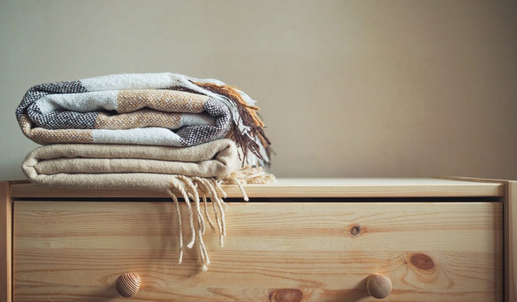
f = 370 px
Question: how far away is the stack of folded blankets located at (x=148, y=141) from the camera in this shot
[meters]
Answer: 0.446 meters

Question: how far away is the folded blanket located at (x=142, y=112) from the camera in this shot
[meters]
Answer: 0.464 meters

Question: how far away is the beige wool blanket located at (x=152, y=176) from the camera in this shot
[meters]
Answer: 0.446 meters

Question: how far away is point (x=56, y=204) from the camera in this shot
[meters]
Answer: 0.475 meters

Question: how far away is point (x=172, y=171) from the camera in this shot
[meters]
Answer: 0.449 meters

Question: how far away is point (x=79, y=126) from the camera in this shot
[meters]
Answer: 0.459 meters

